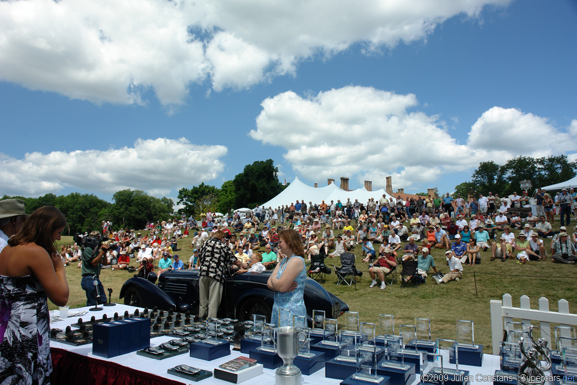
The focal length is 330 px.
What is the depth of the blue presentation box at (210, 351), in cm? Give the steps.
Edges: (189, 351), (230, 350)
Actual size: about 32.2 cm
Size in pixels = sqrt((230 - 189)^2 + (351 - 350)^2) = 41 px
Distance = focal length * actual size / size in pixels = 330 * 32.2 / 41 = 259.2 cm
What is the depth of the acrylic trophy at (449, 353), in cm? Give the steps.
Edges: (447, 339), (447, 368)
Actual size: about 18.6 cm
Size in pixels = 368 - 339 = 29 px
Distance = focal length * actual size / size in pixels = 330 * 18.6 / 29 = 211.7 cm
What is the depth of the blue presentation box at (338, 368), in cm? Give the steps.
Edges: (325, 367), (356, 370)
Actual size: about 20.4 cm
Size in pixels = sqrt((356 - 325)^2 + (370 - 367)^2) = 31 px
Distance = focal length * actual size / size in pixels = 330 * 20.4 / 31 = 217.2 cm
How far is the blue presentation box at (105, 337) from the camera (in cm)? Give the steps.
Edges: (105, 322), (106, 357)
Actual size: about 28.5 cm
Size in pixels = sqrt((106 - 105)^2 + (357 - 322)^2) = 35 px
Distance = focal length * actual size / size in pixels = 330 * 28.5 / 35 = 268.7 cm
